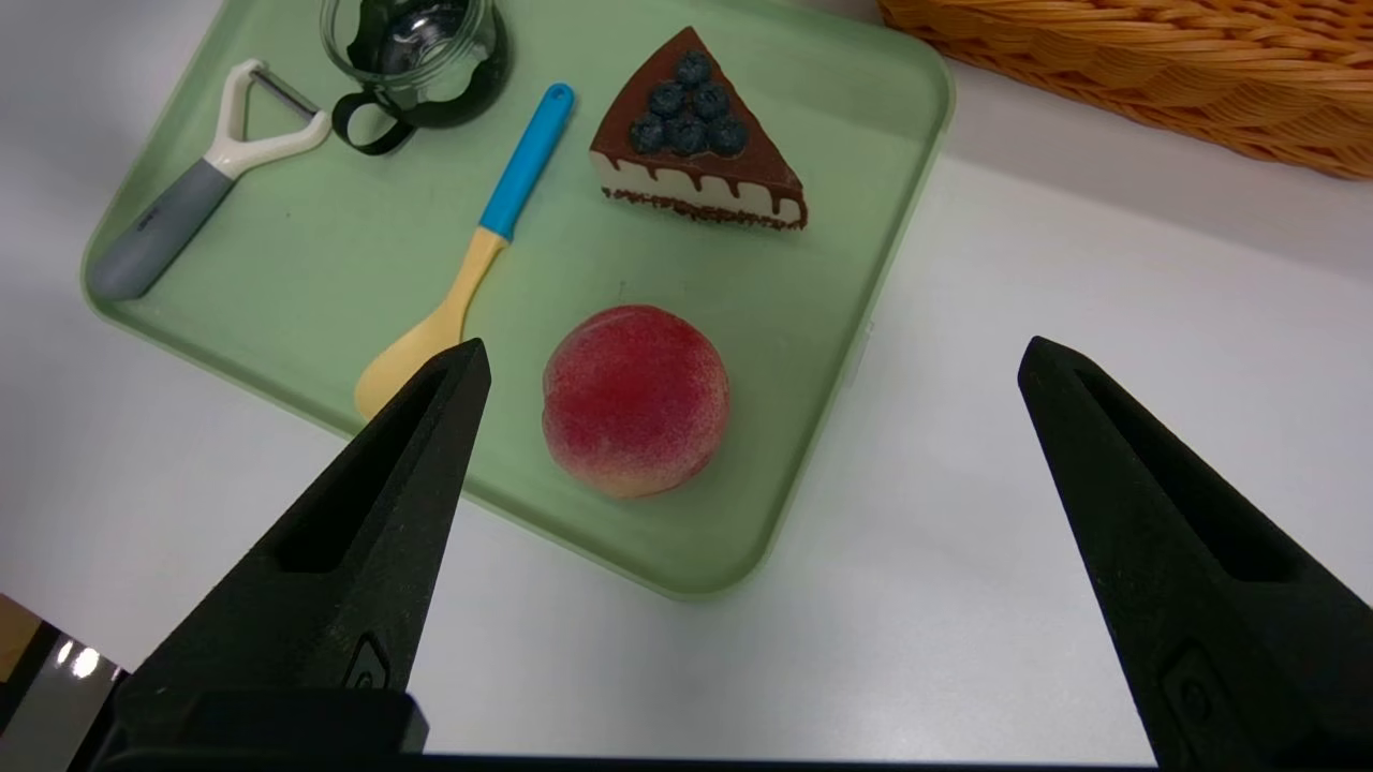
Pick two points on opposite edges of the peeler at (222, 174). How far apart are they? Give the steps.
True span ≈ 13.7 cm
Endpoints: (122, 300), (290, 89)
Span in the image = √((290 − 122)² + (300 − 89)²) = 270 px
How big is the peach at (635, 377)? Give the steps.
True span ≈ 7.0 cm
Endpoints: (635, 306), (635, 496)
Span in the image = 496 − 306 = 190 px
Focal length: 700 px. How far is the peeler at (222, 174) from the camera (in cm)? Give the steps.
Depth = focal length × true span ÷ span in the image = 700 × 13.7 ÷ 270 = 35.5 cm
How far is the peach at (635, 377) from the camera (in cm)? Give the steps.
Depth = focal length × true span ÷ span in the image = 700 × 7.0 ÷ 190 = 25.8 cm
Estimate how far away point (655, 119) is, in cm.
27.9
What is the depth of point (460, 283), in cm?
32.5
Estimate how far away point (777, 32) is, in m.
0.333
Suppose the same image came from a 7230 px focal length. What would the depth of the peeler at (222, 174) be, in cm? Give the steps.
Depth = focal length × true span ÷ span in the image = 7230 × 13.7 ÷ 270 = 366.9 cm
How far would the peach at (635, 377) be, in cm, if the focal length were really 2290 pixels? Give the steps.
Depth = focal length × true span ÷ span in the image = 2290 × 7.0 ÷ 190 = 84.4 cm
